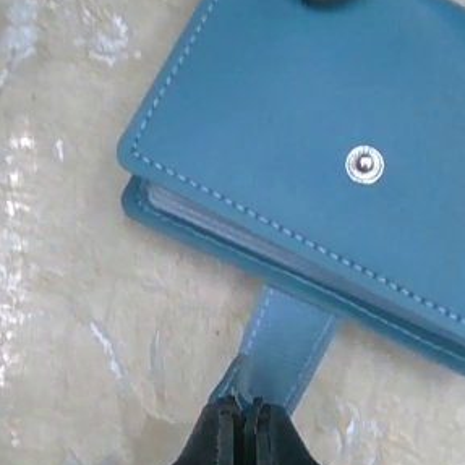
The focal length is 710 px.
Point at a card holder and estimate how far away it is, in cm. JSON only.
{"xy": [384, 188], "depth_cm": 16.4}
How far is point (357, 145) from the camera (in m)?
0.164
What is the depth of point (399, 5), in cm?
16.5
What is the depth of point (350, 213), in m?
0.163
